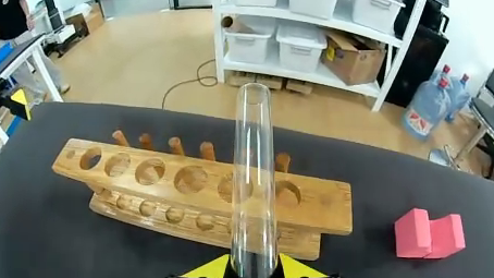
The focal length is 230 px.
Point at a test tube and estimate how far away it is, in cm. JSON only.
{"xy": [251, 245], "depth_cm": 9.9}
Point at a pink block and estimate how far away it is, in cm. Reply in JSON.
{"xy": [428, 233], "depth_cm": 17.8}
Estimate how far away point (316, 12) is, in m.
0.994
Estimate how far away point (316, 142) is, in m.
0.281
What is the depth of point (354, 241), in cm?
21.2
